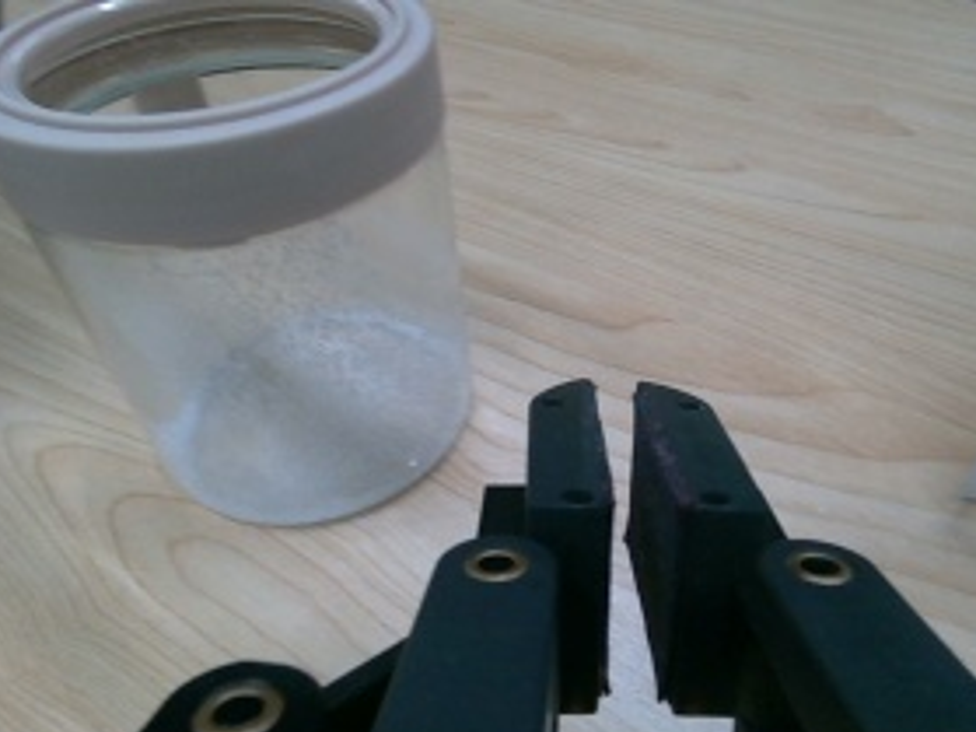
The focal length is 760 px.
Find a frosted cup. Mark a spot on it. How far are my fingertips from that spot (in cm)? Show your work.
Where the fingertips would meet: at (611, 464), depth ≈ 11.2 cm
Frosted cup: at (204, 131), depth ≈ 10.7 cm
Forward = object depth − fingertip depth = 10.7 − 11.2 = -0.5 cm
Right of the fingertips ≈ -5.8 cm
Down from the fingertips ≈ -4.7 cm
Distance = √(forward² + right² + down²) = √((-0.5)² + (-5.8)² + (-4.7)²) = 7.5 cm
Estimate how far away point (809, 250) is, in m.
0.246
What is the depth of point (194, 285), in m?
0.122
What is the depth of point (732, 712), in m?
0.080
